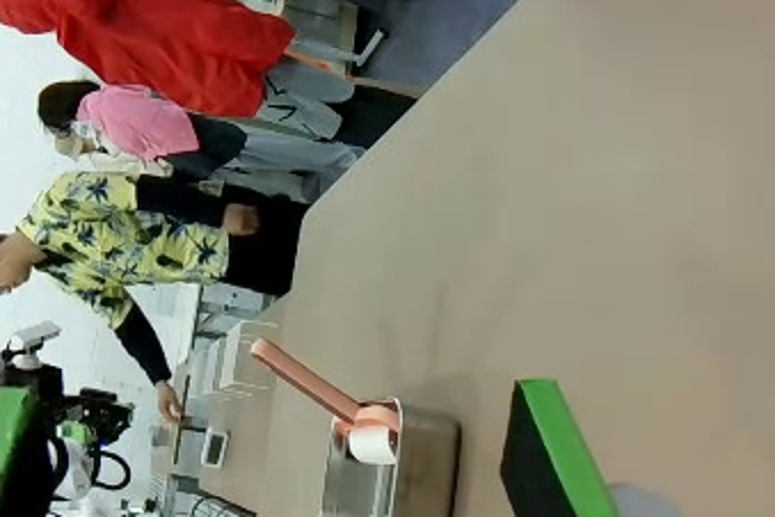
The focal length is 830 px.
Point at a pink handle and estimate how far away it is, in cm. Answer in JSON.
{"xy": [330, 399], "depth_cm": 67.9}
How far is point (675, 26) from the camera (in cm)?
47.1
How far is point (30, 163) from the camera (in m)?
4.612
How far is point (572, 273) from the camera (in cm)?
53.4
